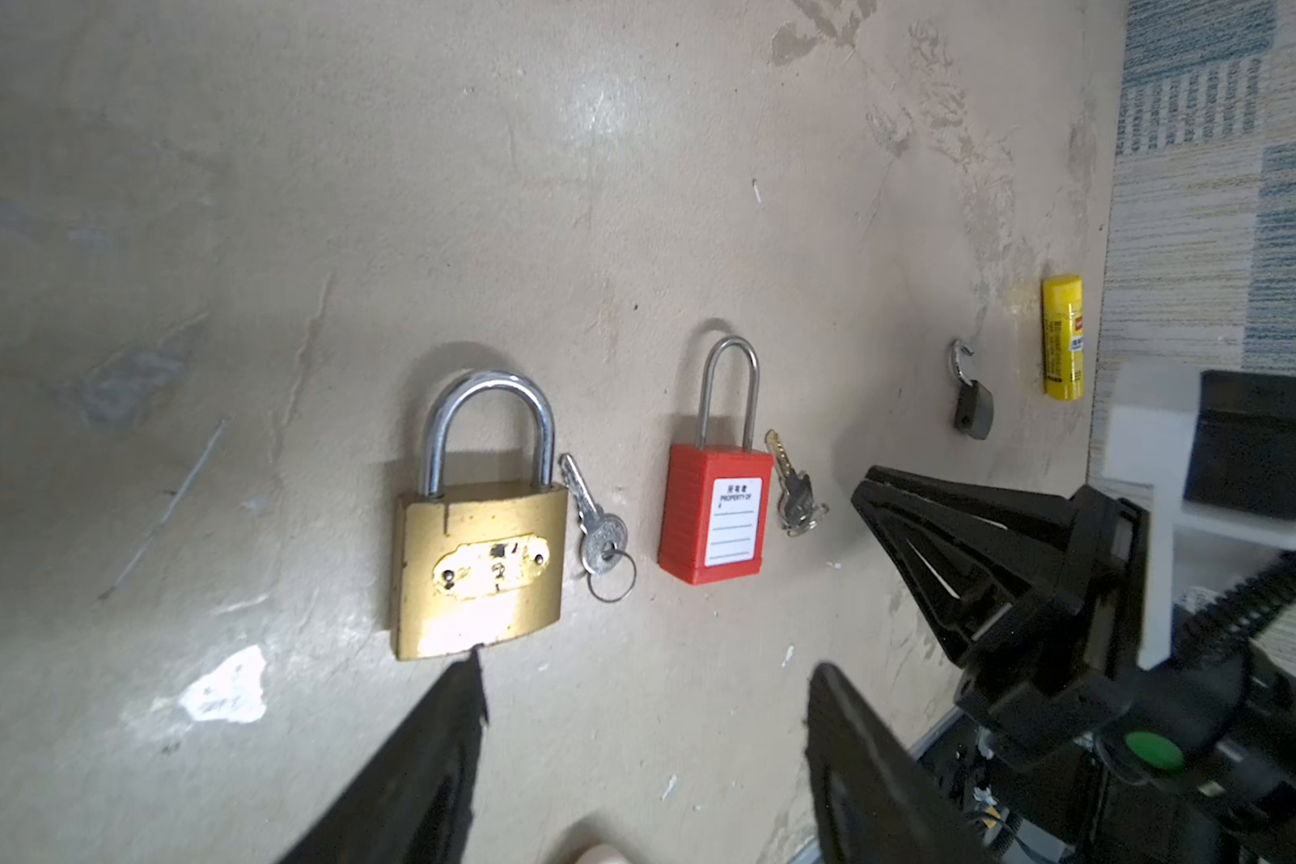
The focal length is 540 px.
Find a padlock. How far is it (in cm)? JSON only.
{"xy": [479, 535], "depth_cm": 14.6}
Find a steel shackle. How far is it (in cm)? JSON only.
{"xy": [474, 383], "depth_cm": 14.8}
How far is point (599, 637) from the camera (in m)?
0.195
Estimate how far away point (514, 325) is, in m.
0.166
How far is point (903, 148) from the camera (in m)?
0.296
